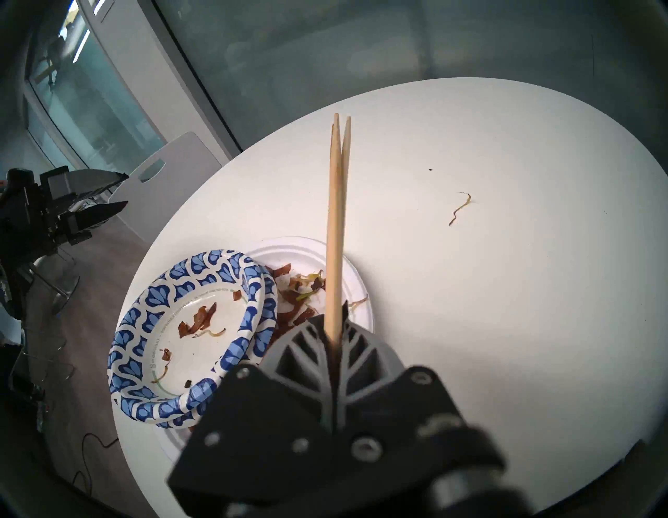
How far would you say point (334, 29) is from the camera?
25.63 inches

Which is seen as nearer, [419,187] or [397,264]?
[397,264]

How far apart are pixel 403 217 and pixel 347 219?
0.07 meters

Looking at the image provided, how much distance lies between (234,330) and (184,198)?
0.97 m

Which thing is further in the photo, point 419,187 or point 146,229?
point 146,229

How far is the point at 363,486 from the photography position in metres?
0.04

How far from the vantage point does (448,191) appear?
31.0 centimetres

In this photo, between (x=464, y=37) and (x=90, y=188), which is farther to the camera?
(x=464, y=37)

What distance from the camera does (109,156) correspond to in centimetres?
255.7

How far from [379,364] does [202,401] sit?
15.0 centimetres

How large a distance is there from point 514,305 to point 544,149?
249 millimetres

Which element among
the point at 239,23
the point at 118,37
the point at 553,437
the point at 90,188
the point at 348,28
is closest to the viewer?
the point at 553,437

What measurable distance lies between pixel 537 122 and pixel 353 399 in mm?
486

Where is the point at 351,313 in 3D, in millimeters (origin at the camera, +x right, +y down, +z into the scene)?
(19, 53, 220)

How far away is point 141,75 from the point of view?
0.98 m

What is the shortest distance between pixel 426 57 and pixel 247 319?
788 mm

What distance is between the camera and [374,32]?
0.62 m

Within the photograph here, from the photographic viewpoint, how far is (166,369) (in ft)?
0.79

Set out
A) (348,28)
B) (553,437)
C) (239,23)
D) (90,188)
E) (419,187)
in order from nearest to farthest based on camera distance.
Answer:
(553,437) < (90,188) < (419,187) < (348,28) < (239,23)

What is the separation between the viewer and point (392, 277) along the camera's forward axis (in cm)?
25.9

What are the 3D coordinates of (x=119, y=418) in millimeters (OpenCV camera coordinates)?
(-262, 206, 252)

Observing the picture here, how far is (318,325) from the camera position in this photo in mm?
112

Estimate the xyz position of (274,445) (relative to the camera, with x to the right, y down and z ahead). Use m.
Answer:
(-0.012, 0.042, 0.051)
